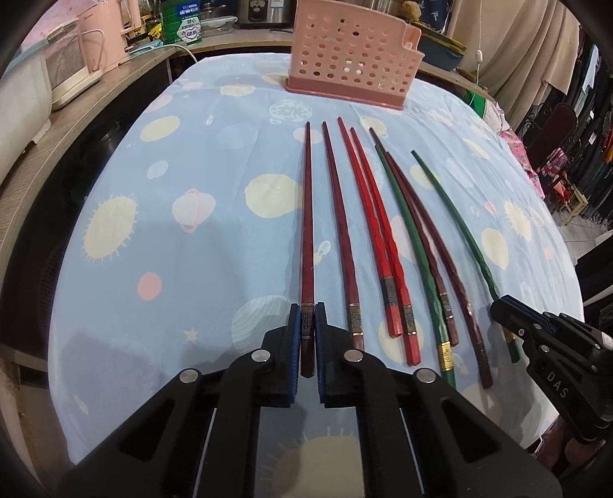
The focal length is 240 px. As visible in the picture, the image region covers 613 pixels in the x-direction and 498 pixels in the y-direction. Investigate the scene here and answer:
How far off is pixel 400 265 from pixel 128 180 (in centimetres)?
24.6

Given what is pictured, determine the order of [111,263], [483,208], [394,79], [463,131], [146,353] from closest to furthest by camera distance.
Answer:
[146,353], [111,263], [483,208], [394,79], [463,131]

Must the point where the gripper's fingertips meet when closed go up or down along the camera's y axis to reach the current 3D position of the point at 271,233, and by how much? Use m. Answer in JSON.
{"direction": "up", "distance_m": 0.045}

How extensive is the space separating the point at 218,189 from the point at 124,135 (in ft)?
1.68

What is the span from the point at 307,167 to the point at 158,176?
5.29 inches

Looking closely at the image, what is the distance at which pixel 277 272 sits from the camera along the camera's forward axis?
0.14 meters

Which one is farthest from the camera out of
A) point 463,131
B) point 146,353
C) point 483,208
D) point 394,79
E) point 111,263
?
point 463,131

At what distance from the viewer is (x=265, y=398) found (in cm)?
6.2

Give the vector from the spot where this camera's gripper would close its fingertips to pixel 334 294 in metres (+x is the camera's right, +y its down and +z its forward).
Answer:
(0.017, -0.007, 0.012)

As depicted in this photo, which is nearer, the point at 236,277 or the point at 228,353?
the point at 228,353

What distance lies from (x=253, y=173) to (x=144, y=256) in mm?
108

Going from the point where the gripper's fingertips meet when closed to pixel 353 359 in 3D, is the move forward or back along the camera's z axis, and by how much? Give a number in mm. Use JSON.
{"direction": "back", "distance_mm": 59}

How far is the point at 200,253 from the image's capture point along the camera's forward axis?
5.70 inches

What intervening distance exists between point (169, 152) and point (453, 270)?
275mm

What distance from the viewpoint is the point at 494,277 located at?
16.4 cm

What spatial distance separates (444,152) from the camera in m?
0.24

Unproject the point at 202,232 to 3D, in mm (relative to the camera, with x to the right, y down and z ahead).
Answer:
(-72, -11, 152)

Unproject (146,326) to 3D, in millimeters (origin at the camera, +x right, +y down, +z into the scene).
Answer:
(-100, 49, 115)

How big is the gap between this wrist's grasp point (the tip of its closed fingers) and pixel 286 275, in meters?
0.03

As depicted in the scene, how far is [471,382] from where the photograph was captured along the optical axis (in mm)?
118

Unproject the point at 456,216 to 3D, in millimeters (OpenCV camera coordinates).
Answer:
(141, -31, 190)

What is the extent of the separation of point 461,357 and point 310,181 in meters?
0.18

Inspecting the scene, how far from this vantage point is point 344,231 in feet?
0.54

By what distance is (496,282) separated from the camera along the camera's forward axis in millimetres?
162

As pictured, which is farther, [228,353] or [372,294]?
[372,294]

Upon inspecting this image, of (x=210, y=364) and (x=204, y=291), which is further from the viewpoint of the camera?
(x=204, y=291)

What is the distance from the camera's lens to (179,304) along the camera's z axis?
0.415ft
